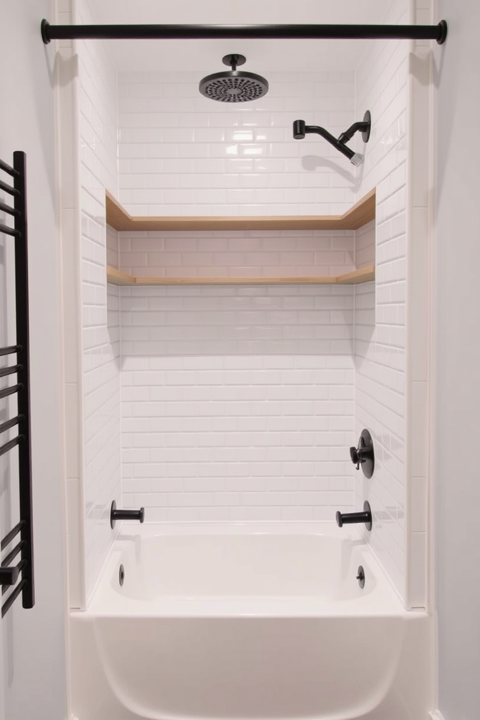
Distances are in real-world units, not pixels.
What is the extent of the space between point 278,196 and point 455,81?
129 centimetres

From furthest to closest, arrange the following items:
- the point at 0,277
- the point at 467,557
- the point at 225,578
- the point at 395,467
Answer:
the point at 225,578
the point at 395,467
the point at 467,557
the point at 0,277

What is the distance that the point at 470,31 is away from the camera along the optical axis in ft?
5.80

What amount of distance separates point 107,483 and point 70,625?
671 millimetres

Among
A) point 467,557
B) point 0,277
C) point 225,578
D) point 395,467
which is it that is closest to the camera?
point 0,277

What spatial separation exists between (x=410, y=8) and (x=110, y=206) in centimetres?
126

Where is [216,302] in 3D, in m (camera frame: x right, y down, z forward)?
(-0.12, -0.28, 3.16)

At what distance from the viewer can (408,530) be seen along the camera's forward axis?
212 cm

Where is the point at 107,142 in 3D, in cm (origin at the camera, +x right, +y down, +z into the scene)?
(-56, -92, 274)

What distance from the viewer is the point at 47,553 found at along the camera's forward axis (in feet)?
6.13

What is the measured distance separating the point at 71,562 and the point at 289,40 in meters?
2.25

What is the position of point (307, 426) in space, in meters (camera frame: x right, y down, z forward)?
(0.33, 0.33, 3.16)

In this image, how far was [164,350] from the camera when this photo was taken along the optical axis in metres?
3.16

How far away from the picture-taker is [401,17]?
88.0 inches

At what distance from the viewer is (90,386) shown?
2.29 m

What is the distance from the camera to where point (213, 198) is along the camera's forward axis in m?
3.11

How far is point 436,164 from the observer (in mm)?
2046

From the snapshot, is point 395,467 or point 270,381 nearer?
point 395,467

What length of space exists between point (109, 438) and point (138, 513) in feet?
1.15

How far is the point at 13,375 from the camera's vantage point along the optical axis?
1636 mm

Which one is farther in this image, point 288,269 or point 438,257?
point 288,269

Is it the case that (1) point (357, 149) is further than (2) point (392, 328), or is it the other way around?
(1) point (357, 149)

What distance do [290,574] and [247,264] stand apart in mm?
1493
